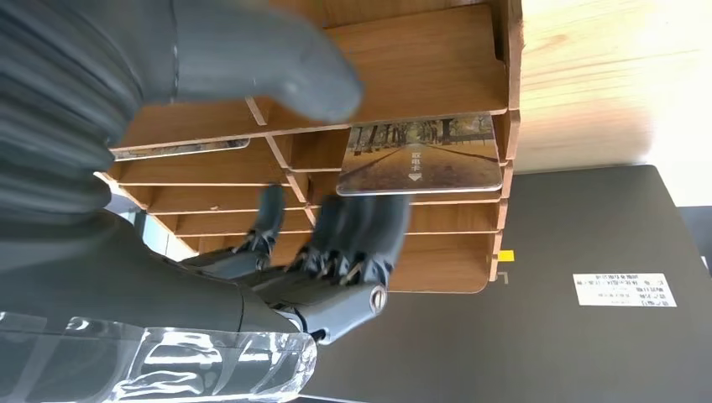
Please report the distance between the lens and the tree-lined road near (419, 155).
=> 12.8 cm
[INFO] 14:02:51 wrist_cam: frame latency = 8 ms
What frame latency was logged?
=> 8 ms
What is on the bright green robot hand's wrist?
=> The hand is dark grey, not green; clear plastic is near its wrist.
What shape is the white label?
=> The white label is rectangular.
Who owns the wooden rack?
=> The photo can't show who owns it.
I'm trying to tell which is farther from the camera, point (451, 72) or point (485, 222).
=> point (485, 222)
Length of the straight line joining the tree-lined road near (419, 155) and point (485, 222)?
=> 8.6 cm
